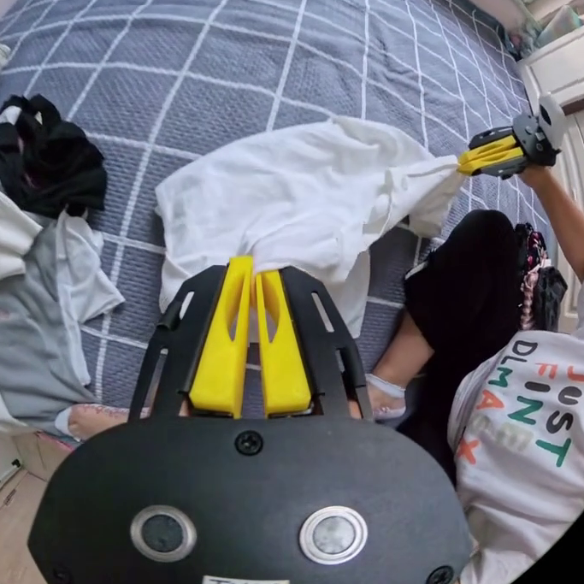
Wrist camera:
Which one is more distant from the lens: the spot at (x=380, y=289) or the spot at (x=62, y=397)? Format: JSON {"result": "spot at (x=380, y=289)"}
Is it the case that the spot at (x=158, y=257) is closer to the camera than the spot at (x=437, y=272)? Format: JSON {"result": true}
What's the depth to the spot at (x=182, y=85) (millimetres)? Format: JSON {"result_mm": 300}
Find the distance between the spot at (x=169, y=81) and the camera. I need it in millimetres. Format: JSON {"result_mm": 290}
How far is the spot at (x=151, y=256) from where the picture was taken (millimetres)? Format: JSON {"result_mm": 339}
